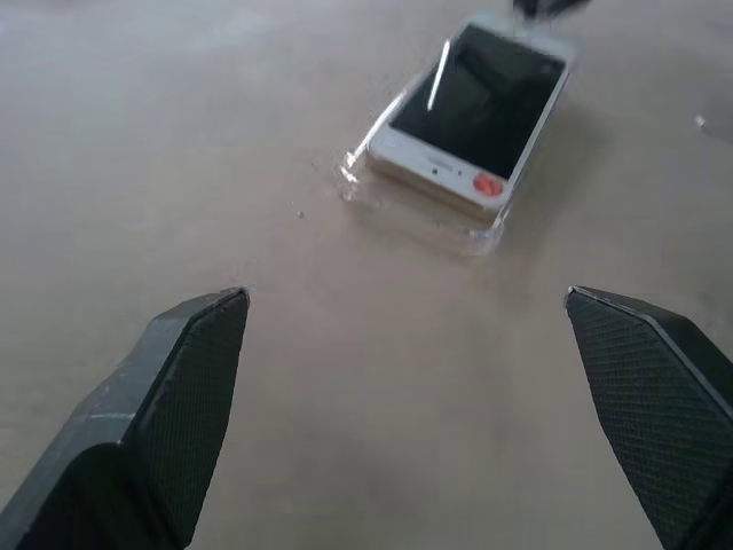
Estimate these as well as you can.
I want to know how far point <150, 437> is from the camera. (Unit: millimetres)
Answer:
58mm.
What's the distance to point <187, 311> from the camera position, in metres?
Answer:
0.078m.
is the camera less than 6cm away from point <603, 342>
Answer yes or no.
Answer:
No.
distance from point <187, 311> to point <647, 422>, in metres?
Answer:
0.078m.
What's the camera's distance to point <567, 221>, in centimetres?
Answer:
17.3cm.
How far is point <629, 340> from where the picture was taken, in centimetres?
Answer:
7.7cm.
